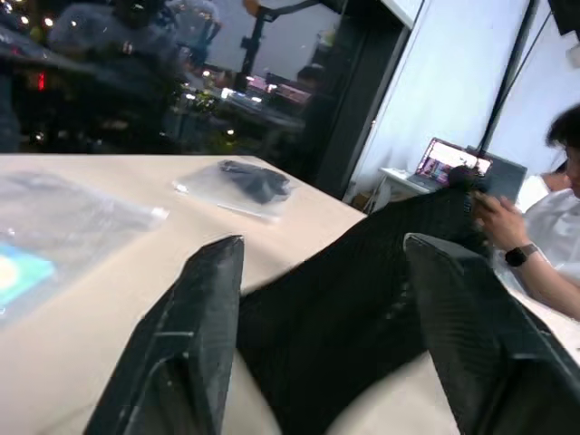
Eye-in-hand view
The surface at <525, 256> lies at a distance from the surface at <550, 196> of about 407 mm.
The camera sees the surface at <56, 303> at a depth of 271 mm.
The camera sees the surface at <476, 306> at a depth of 66 mm.
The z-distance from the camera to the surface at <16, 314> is 251 mm.
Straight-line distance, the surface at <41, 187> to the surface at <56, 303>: 214 mm.
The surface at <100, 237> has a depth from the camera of 366 mm.
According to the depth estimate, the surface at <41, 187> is 419 mm from the camera.
